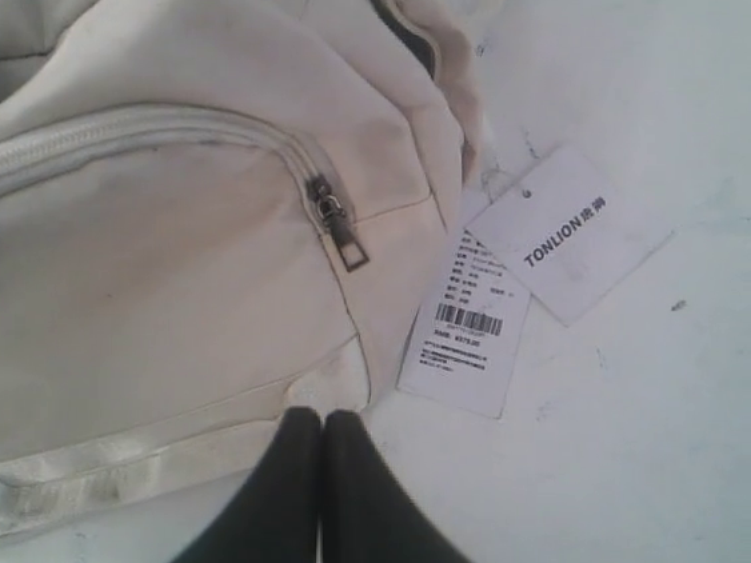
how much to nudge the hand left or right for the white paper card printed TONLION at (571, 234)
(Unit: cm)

right 12.3 cm

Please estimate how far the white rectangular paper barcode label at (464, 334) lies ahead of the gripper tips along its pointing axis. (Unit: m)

0.182 m

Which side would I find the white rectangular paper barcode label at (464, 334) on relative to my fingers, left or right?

right

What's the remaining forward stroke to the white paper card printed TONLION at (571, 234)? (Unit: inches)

8.1 in

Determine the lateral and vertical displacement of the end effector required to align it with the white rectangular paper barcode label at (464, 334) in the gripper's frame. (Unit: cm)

right 7.0 cm, then down 5.9 cm

